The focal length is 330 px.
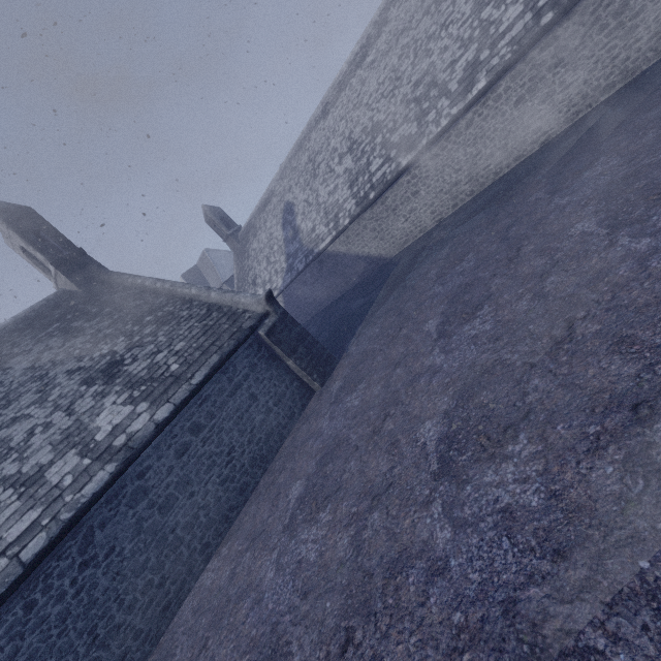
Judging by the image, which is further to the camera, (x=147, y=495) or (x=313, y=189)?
(x=313, y=189)

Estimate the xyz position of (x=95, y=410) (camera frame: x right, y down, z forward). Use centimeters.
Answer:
(-582, 198, 818)

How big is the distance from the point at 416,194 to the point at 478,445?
1322 centimetres

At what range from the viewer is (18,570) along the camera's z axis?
567 centimetres

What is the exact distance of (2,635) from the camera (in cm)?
544

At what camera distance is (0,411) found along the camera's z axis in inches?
336

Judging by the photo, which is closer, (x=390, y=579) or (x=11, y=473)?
(x=390, y=579)

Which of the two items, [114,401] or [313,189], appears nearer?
[114,401]

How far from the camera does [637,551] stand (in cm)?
238

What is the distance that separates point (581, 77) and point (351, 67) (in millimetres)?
12203

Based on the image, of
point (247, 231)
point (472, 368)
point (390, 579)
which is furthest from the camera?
point (247, 231)

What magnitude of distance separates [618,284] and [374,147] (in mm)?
14196

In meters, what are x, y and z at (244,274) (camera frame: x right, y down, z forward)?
(-7.56, -4.94, 28.98)

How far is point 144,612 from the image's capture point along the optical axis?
6.49 meters

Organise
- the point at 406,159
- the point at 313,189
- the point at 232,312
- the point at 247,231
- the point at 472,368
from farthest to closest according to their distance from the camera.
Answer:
the point at 247,231 → the point at 313,189 → the point at 406,159 → the point at 232,312 → the point at 472,368

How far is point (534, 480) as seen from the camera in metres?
3.29

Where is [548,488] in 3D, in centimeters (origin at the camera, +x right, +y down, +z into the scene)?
(208, 150, 314)

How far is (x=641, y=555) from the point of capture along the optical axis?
2346 mm

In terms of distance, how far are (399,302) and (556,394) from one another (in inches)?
285

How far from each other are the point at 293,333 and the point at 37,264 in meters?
11.4

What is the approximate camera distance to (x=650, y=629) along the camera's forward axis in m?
2.08

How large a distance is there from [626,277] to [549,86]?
10.1 metres

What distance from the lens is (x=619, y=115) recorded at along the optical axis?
853 cm
